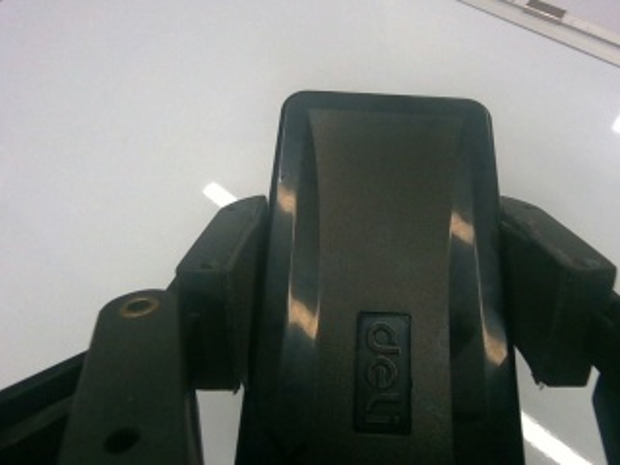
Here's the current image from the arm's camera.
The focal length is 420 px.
the black eraser at 382,223 range from camera:
3.3 inches.
est. distance pixel 338,413 to the black eraser at 382,223:
1.4 inches.
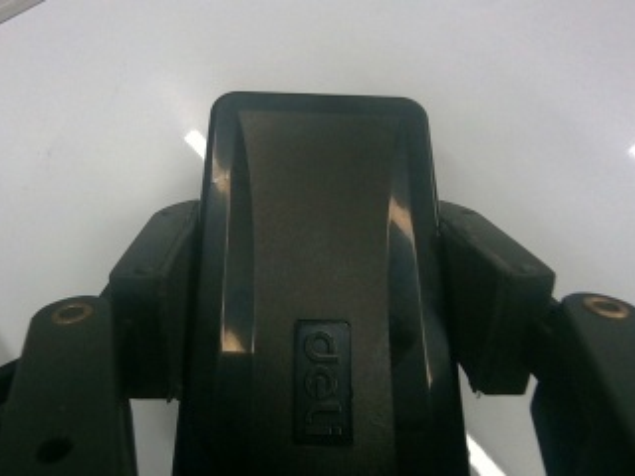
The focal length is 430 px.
pixel 102,76 range from camera:
5.4 inches.
est. distance the black plastic whiteboard eraser at 318,288 to pixel 102,76:
4.4 inches.
